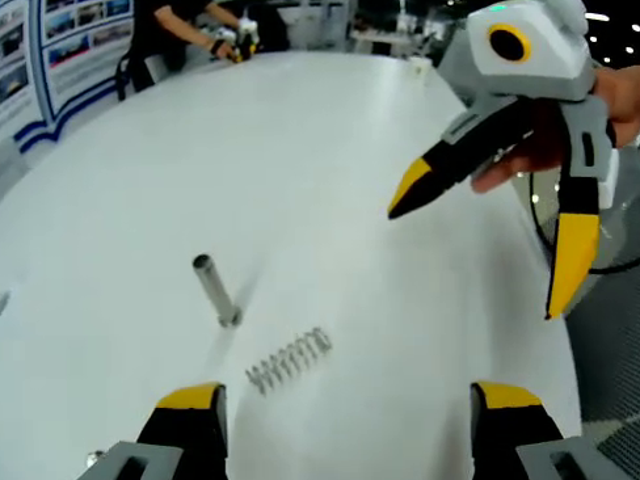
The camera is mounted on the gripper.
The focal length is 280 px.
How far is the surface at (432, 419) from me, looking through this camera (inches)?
4.9 in.
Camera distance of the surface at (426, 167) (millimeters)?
It's roughly 178 mm from the lens.
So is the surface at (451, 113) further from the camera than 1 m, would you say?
no
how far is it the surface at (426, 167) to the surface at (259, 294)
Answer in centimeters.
Just about 14.6 cm.
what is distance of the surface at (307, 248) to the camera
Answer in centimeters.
Its depth is about 22.1 cm.
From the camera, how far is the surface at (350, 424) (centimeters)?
Close to 12.6 cm.
